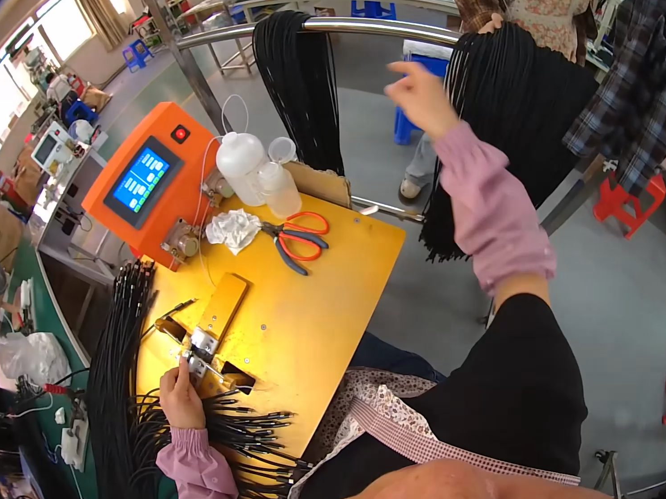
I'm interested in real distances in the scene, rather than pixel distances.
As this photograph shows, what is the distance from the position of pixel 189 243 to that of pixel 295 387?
293 millimetres

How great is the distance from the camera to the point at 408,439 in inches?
7.64

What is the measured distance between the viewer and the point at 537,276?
10.80 inches

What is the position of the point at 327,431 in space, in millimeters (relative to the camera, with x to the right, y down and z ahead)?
(-16, 340, 435)

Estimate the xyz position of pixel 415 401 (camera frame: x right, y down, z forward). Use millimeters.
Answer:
(77, 147, 227)

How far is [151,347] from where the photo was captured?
416 millimetres

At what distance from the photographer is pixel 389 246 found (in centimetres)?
42.1

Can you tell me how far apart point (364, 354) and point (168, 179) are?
54.0 cm

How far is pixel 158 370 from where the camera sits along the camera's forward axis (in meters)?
0.395

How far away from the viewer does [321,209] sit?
1.554 ft

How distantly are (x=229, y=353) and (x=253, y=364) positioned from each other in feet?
0.149

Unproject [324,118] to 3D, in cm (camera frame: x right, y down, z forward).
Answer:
(-2.9, -38.7, 75.1)

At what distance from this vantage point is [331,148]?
82.5cm

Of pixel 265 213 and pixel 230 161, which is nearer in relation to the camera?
pixel 230 161

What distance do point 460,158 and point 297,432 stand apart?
0.414 metres

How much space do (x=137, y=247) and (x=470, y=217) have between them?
1.584 ft

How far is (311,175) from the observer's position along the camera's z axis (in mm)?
437

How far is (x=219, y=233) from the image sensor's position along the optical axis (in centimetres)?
46.5

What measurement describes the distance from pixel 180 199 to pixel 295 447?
1.429 ft
